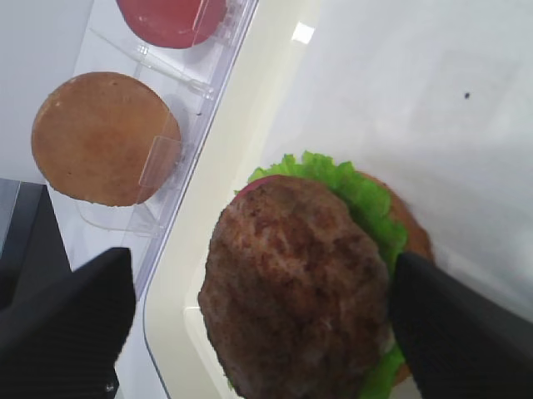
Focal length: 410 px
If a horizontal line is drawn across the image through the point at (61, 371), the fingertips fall above it.
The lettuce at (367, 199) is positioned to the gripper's right.
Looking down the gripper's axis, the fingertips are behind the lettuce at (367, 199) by 31 millimeters.
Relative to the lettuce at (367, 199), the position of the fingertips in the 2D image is lower.
